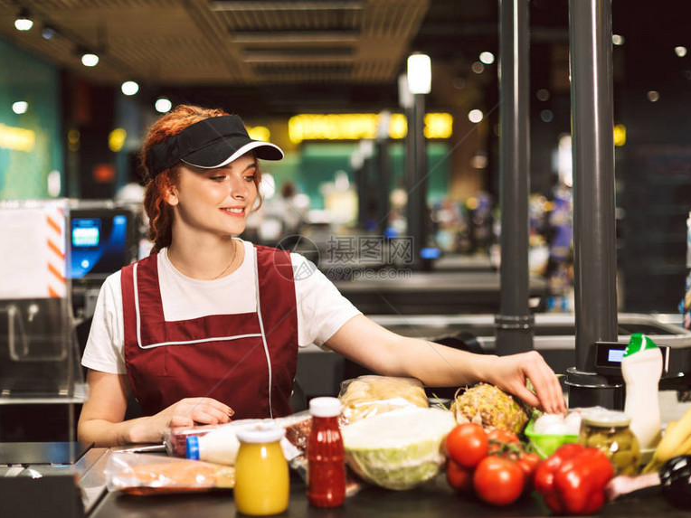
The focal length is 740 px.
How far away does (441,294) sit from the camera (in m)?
6.24

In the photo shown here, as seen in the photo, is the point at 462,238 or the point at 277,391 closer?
the point at 277,391

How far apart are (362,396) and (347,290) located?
418 centimetres

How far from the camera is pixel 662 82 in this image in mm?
8188

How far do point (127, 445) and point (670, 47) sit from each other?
7112mm

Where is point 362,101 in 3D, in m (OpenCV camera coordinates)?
(0.39, -3.69, 17.47)

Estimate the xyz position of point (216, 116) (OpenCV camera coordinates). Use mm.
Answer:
(-361, -401, 2087)

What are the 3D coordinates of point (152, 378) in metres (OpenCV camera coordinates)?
(-0.50, 0.31, 1.93)

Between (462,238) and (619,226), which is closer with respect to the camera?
(619,226)

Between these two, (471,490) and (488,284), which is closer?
(471,490)

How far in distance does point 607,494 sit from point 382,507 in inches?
14.4

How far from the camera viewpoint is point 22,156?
11043 mm

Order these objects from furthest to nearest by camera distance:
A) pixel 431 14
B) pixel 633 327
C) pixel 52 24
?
pixel 431 14, pixel 52 24, pixel 633 327

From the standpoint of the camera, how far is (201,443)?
1405 millimetres

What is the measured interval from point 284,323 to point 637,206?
729cm

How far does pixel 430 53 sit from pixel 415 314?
7.99 m

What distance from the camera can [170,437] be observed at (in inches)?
57.3

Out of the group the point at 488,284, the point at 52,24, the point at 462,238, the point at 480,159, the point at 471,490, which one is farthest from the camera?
the point at 480,159

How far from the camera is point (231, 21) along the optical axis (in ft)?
31.0

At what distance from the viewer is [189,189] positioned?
6.54 ft

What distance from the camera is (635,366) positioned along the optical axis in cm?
140

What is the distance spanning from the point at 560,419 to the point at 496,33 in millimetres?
11232

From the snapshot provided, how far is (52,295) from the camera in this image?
3.92ft
